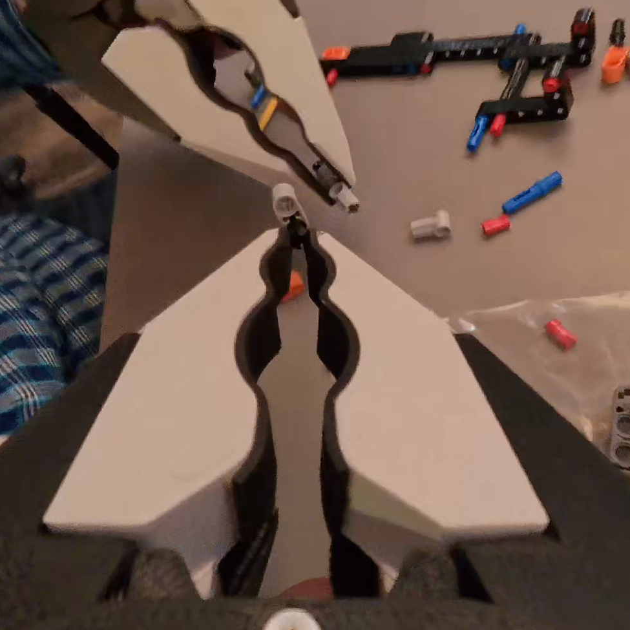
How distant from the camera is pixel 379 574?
175 mm

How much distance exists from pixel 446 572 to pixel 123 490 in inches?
1.60

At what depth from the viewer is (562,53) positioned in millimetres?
223

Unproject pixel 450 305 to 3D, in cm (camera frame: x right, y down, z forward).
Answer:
(5.2, -0.4, 20.4)

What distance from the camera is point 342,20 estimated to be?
316mm

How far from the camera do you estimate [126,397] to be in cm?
8.1

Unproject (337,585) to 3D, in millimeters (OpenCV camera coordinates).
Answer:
(7, 89, 179)

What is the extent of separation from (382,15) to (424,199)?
0.474 feet

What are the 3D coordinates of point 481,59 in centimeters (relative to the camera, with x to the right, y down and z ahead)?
(8.1, -12.6, 25.0)

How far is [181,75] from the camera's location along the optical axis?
18.6 cm

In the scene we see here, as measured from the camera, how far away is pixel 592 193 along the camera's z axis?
198 mm

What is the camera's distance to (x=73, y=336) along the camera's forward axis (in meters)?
0.312

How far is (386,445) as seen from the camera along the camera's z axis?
7.5 cm

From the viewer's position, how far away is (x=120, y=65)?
185 millimetres
